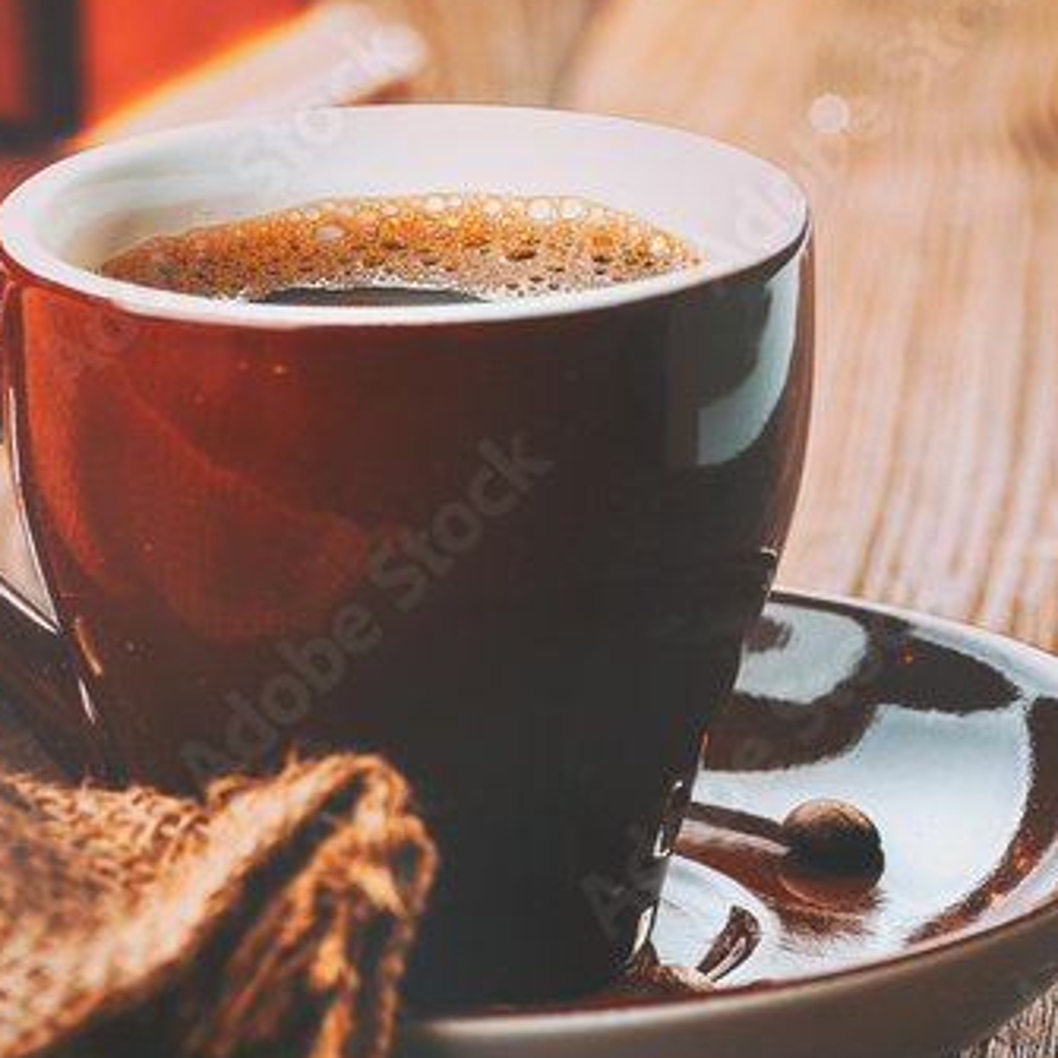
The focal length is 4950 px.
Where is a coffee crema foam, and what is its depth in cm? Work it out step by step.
Pixel: (412, 247)
Endpoints: (108, 260), (696, 247)
Apparent size = sqrt((696 - 108)^2 + (260 - 247)^2) = 588 px
Real size: about 6.1 cm
Distance = focal length * real size / apparent size = 4950 * 6.1 / 588 = 51.4 cm
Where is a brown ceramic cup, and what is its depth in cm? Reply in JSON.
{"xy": [361, 494], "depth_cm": 45.8}
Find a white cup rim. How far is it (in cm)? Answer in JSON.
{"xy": [374, 140], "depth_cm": 51.9}
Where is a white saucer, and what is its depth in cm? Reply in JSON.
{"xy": [810, 945], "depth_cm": 48.4}
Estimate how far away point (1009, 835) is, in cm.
49.3
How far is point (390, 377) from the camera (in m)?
0.455
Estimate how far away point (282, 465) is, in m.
0.459
